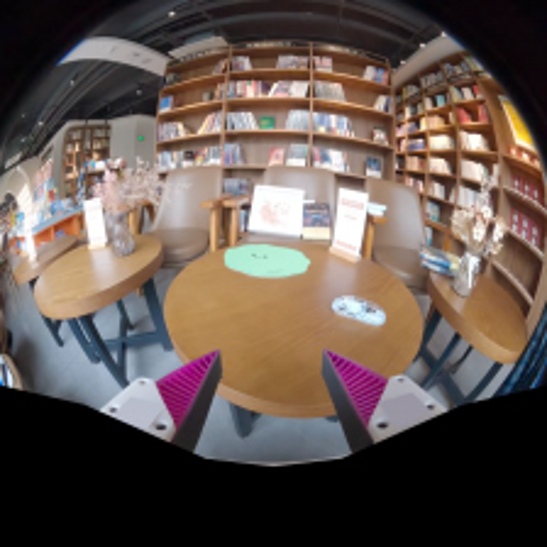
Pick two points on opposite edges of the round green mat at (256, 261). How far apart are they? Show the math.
Actual size ≈ 24.4 cm
Endpoints: (225, 261), (308, 261)
Size in the image = 308 - 225 = 83 px
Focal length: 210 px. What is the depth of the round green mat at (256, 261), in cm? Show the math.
Depth = focal length * actual size / size in the image = 210 * 24.4 / 83 = 61.7 cm
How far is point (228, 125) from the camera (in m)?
1.771
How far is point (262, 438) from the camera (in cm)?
61.8
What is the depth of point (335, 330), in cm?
37.1
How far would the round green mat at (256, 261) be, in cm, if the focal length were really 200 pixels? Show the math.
Depth = focal length * actual size / size in the image = 200 * 24.4 / 83 = 58.8 cm
